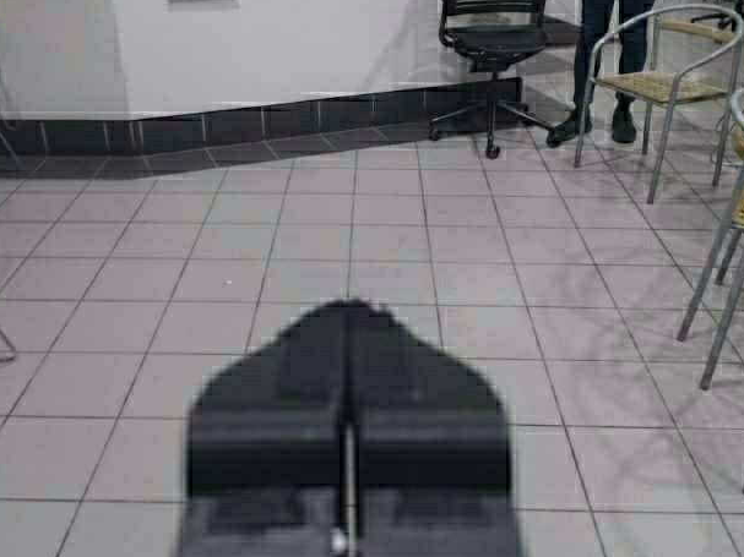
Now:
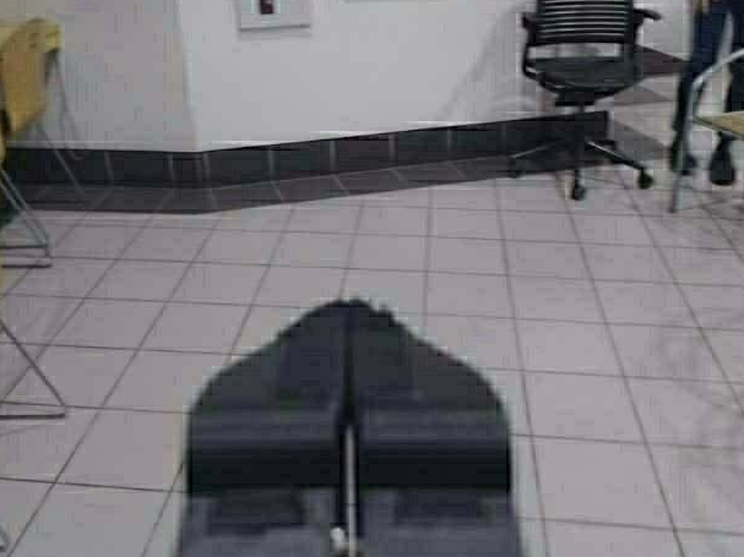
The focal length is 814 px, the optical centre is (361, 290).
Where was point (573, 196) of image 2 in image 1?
[487, 155]
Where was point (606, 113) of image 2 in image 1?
[518, 78]
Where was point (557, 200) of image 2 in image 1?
[473, 159]
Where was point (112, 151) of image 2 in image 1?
[45, 121]
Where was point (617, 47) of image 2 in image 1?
[527, 16]
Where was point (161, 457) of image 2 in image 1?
[107, 390]
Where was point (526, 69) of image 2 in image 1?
[444, 38]
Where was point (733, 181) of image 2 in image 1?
[634, 140]
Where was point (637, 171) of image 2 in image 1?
[547, 132]
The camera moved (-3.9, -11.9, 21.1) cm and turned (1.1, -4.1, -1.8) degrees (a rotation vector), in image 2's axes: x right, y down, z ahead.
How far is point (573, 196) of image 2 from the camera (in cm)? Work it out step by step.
Same point in image 1: (487, 155)
Lens distortion: small
Corrected for the turn = (487, 155) rotated by (-1.1, 4.1, 1.8) degrees = (551, 174)
Parallax in x = 551 - 573 = -22 px
Pixels from centre = 551 - 361 = 190 px
Depth = (focal length × move right - pixels from centre × move ahead) / parallax = (814 × (-3.9) - 190 × 21.1) / (-22) = (-3174.6 - 4009) / (-22) = -7183.6 / (-22) = 326.5 cm
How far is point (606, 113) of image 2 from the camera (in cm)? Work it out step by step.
Same point in image 1: (518, 78)
Lens distortion: small
Corrected for the turn = (518, 78) rotated by (-1.1, 4.1, 1.8) degrees = (585, 97)
Parallax in x = 585 - 606 = -21 px
Pixels from centre = 585 - 361 = 224 px
Depth = (focal length × move right - pixels from centre × move ahead) / parallax = (814 × (-3.9) - 224 × 21.1) / (-21) = (-3174.6 - 4726.4) / (-21) = -7901 / (-21) = 376.2 cm
